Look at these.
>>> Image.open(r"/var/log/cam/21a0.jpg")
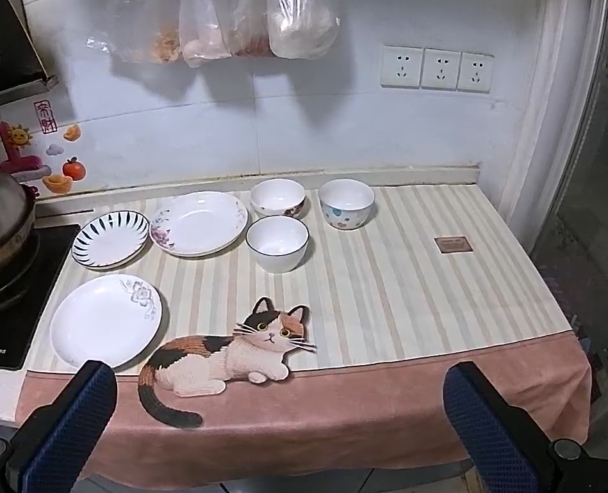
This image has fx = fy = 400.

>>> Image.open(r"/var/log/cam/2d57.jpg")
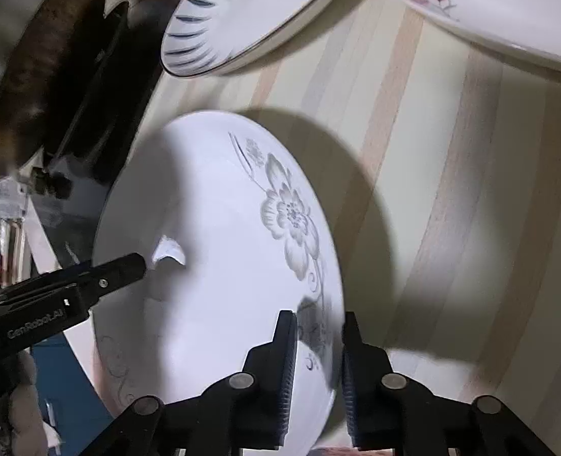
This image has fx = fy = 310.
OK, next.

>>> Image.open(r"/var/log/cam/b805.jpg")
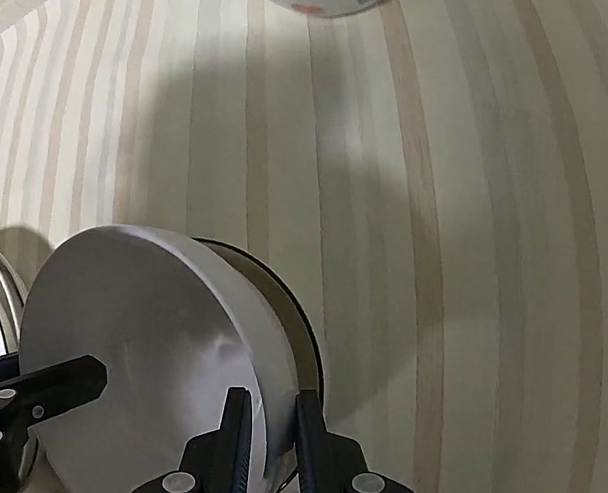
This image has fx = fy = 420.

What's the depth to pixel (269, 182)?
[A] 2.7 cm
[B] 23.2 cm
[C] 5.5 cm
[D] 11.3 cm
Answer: [B] 23.2 cm
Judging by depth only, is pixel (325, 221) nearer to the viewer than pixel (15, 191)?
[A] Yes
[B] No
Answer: [A] Yes
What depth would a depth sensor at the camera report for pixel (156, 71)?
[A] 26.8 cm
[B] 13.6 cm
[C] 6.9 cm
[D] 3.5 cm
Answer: [A] 26.8 cm
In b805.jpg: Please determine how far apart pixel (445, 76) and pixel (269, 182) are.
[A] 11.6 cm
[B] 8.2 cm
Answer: [A] 11.6 cm
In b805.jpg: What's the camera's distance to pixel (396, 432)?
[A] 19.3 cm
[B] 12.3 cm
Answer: [A] 19.3 cm
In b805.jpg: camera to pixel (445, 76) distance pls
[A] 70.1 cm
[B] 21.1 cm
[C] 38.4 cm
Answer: [B] 21.1 cm
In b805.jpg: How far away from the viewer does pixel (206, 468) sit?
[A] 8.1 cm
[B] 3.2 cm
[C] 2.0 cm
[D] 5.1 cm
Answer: [A] 8.1 cm
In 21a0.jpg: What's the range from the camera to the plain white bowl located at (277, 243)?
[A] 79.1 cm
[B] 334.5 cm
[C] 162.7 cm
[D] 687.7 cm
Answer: [A] 79.1 cm
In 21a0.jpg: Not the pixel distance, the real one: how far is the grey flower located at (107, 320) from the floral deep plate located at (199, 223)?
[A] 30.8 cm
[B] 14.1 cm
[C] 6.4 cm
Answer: [A] 30.8 cm
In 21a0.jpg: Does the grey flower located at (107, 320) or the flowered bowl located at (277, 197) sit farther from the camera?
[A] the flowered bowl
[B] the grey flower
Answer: [A] the flowered bowl
